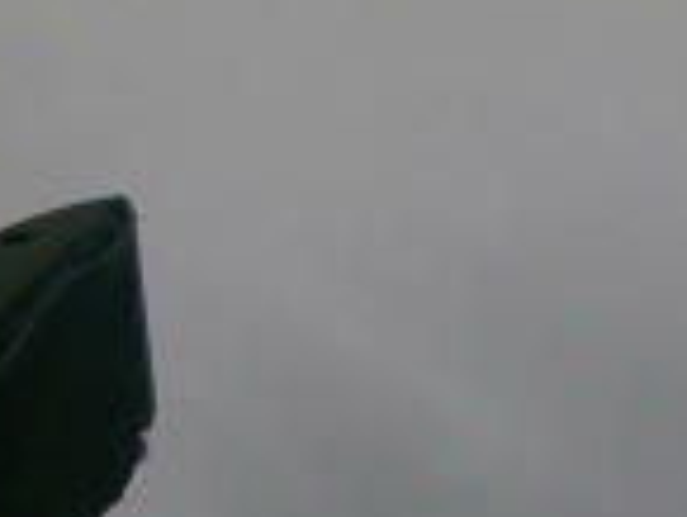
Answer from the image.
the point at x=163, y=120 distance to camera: 19.7 cm
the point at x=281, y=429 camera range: 15.1 cm
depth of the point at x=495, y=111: 17.5 cm
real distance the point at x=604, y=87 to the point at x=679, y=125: 1.6 cm
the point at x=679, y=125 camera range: 16.2 cm
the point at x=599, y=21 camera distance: 18.1 cm
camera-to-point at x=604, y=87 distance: 17.1 cm
